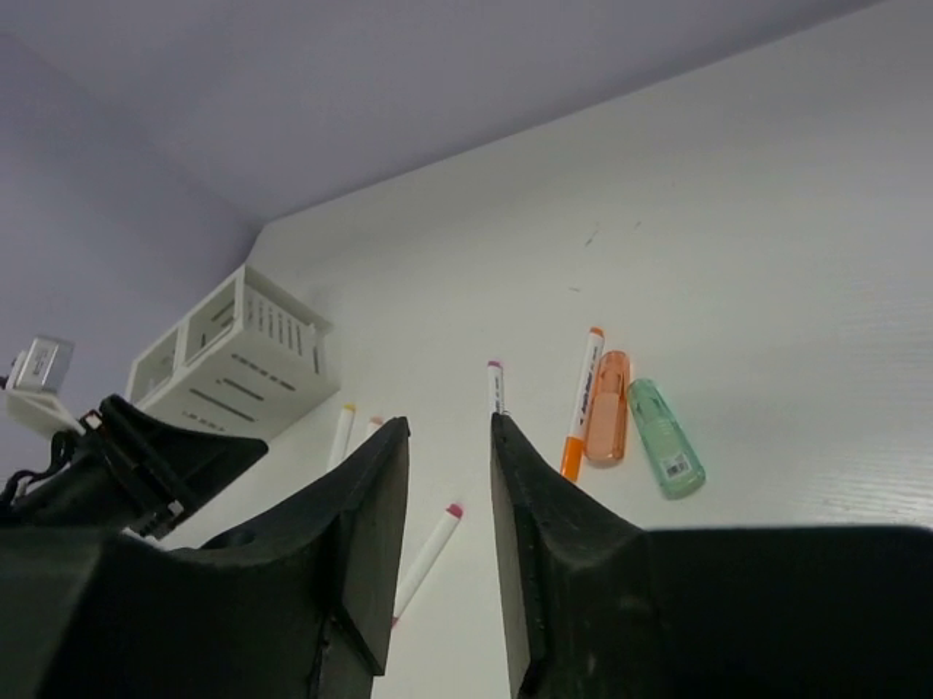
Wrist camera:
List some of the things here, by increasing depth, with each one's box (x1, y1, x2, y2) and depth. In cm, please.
green bottle: [628, 379, 706, 499], 34.2 cm
orange bottle: [585, 351, 630, 465], 38.4 cm
orange and white marker: [561, 328, 605, 483], 40.3 cm
white marker: [392, 504, 464, 626], 43.6 cm
white marker: [487, 361, 506, 414], 48.8 cm
white plastic basket: [127, 266, 338, 440], 56.1 cm

